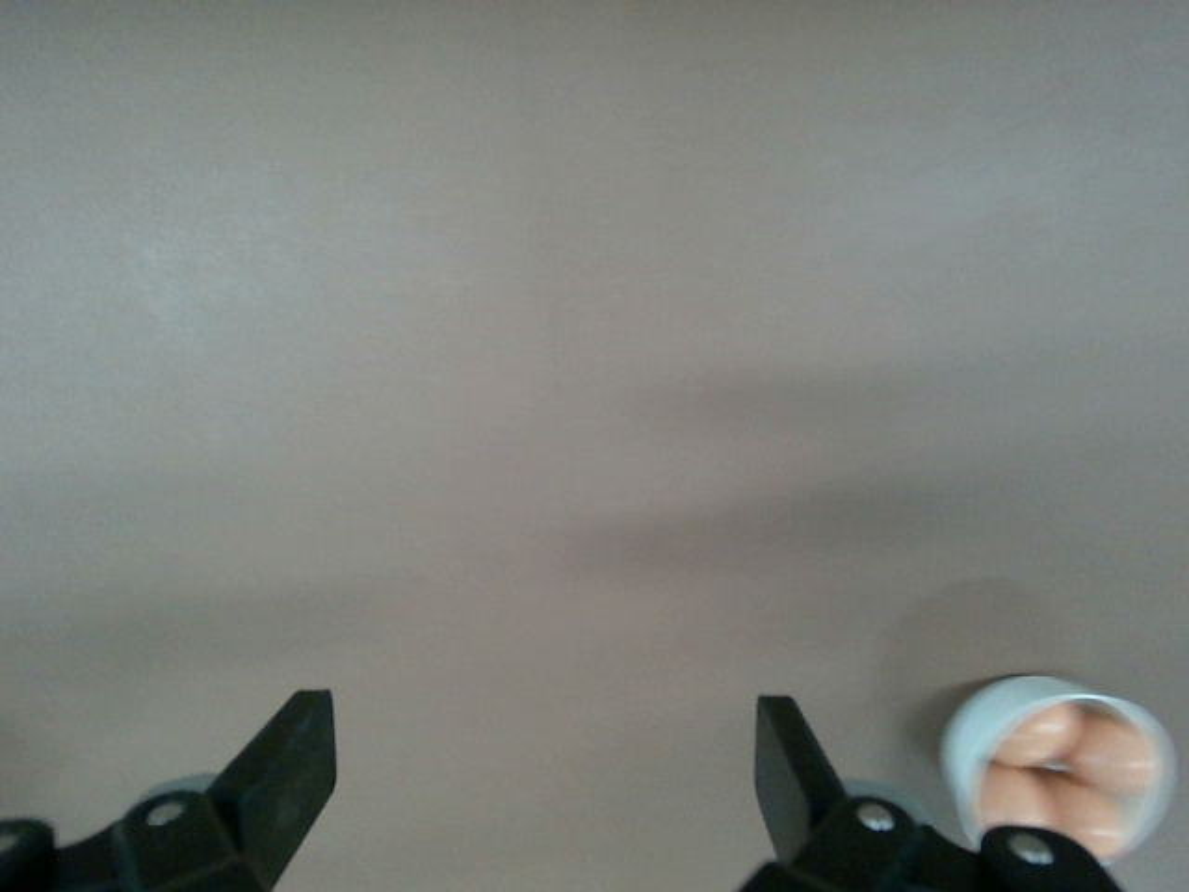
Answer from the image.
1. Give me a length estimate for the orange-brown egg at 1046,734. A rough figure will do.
6 cm
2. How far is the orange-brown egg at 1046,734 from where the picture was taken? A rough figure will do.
42 cm
